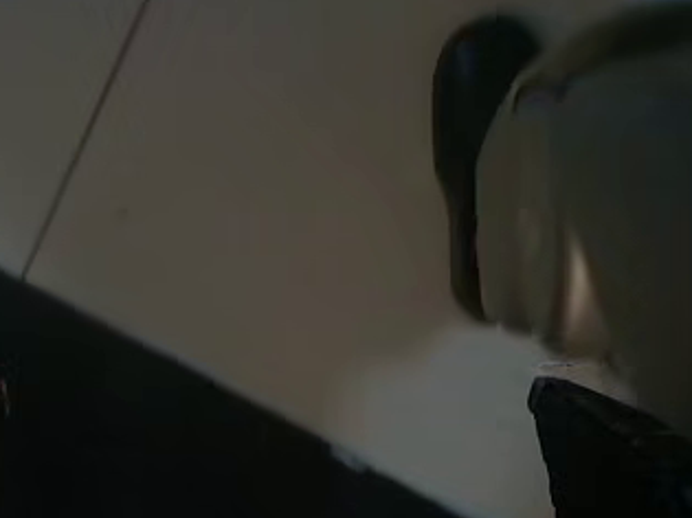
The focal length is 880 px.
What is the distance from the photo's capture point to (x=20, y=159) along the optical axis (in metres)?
0.596

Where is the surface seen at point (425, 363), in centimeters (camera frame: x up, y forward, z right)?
(-7.3, 62.0, 5.3)

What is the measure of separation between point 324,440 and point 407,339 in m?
0.092

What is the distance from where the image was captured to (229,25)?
1.931 ft

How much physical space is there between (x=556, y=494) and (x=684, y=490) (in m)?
0.027

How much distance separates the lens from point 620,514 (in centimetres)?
9.0

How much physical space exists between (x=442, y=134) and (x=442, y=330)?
0.132 meters

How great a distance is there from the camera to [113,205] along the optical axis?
603mm

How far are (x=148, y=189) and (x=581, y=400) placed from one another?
52.9cm

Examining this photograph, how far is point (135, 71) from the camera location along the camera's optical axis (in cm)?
59.1

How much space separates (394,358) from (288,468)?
10.7 centimetres

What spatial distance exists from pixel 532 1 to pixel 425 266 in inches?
7.01

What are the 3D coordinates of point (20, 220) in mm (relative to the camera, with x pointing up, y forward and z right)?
(28, 601, -229)

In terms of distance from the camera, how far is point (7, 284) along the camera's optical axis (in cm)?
59.9

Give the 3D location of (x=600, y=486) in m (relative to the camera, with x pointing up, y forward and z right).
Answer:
(-0.024, 0.095, 0.026)

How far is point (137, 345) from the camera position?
1.994 feet

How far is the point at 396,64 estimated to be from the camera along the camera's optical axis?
23.32 inches

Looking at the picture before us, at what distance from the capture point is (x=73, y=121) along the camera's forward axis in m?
0.594
